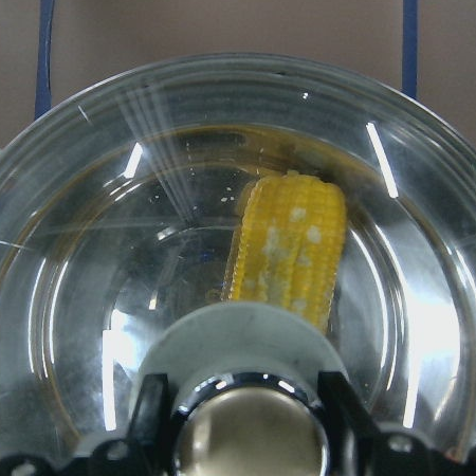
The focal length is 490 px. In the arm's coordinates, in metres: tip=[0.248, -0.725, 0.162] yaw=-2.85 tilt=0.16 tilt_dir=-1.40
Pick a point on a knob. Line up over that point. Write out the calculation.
Knob: at (252, 443)
Where the gripper would land: (243, 402)
Gap right in the image ≈ -0.001 m
Gap up in the image ≈ 0.000 m
Image right, in the arm's axes = (cos(yaw), sin(yaw)) = (cos(-2.85), sin(-2.85)) = (-0.958, -0.287)
Image up, in the arm's axes = (-sin(yaw), cos(yaw)) = (0.287, -0.958)
Move = gap right · image right + gap up · image up = -0.001 · (-0.958, -0.287) + 0.000 · (0.287, -0.958) = (0.001, 0.000) m
Target = tip + move = (0.248, -0.725) + (0.001, 0.000) = (0.249, -0.725) m
Length of the move = √(0.001² + 0.000²) = 0.001 m
Lined up already (within 0.02 m)? 0.001 < 0.02, so yes
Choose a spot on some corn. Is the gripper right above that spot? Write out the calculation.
Corn: at (290, 242)
Where the gripper would land: (243, 402)
Gap right in the image ≈ 0.028 m
Gap up in the image ≈ 0.052 m
Image right, in the arm's axes = (cos(yaw), sin(yaw)) = (cos(-2.85), sin(-2.85)) = (-0.958, -0.287)
Image up, in the arm's axes = (-sin(yaw), cos(yaw)) = (0.287, -0.958)
Move = gap right · image right + gap up · image up = 0.028 · (-0.958, -0.287) + 0.052 · (0.287, -0.958) = (-0.012, -0.058) m
Target = tip + move = (0.248, -0.725) + (-0.012, -0.058) = (0.236, -0.783) m
Length of the move = √((-0.012)² + (-0.058)²) = 0.059 m
Lined up (within 0.02 m)? 0.059 ≥ 0.02, so no
